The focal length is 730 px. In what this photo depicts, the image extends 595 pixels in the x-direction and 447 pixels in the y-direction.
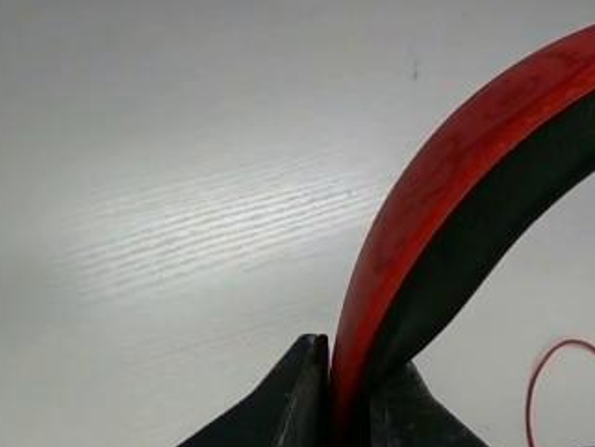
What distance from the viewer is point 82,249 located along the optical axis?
0.48 meters

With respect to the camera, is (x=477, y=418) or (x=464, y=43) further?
(x=464, y=43)

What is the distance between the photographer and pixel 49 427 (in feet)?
1.46

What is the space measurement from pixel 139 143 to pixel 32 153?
6.7 centimetres

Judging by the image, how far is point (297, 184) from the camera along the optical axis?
0.54 metres

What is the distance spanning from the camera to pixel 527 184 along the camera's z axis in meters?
0.10

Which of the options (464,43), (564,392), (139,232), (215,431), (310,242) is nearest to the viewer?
(215,431)

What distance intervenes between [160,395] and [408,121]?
28.6 centimetres

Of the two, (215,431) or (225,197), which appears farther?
(225,197)

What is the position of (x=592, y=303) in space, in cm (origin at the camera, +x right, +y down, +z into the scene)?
(25.5, 6.8, 60.0)

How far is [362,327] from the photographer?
0.353 ft

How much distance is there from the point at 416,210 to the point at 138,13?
0.47 m

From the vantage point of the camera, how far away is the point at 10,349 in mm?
451

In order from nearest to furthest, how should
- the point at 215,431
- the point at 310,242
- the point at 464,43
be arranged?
the point at 215,431
the point at 310,242
the point at 464,43

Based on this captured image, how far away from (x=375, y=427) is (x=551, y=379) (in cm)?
52.4

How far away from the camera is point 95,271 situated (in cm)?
47.9

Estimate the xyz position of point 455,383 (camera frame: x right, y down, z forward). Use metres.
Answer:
(0.121, 0.122, 0.540)

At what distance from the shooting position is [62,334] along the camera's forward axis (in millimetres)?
463

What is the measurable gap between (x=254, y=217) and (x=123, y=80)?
0.422 feet

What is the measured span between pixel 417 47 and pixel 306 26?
9.8cm

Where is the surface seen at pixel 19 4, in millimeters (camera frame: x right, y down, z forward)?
(-181, -143, 508)

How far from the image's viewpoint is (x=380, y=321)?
10.6 cm
